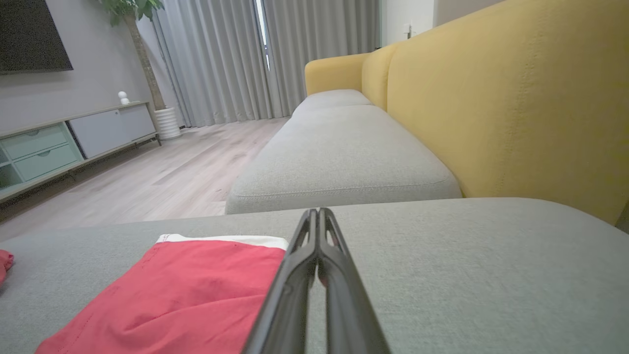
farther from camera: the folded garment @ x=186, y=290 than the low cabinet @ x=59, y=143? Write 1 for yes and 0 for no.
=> 0
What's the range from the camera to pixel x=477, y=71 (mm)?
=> Approx. 485 mm
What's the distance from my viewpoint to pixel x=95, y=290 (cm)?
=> Approx. 26.3 cm
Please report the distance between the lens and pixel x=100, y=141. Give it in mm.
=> Approx. 1978 mm
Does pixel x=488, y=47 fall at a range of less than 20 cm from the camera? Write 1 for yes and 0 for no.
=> 0
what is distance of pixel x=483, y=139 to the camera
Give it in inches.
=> Approx. 19.0 in
